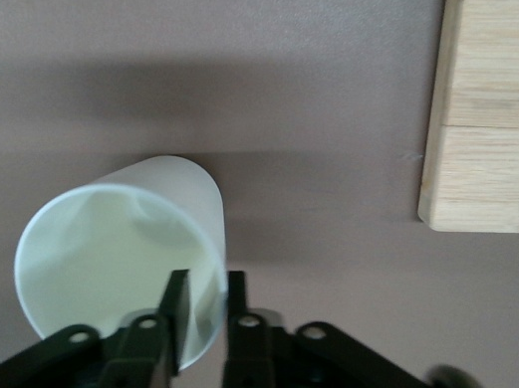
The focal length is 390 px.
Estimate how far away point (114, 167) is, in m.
0.207
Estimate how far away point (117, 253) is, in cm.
19.3
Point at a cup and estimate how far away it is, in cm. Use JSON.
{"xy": [99, 251], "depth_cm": 18.2}
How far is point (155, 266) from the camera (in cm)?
20.5
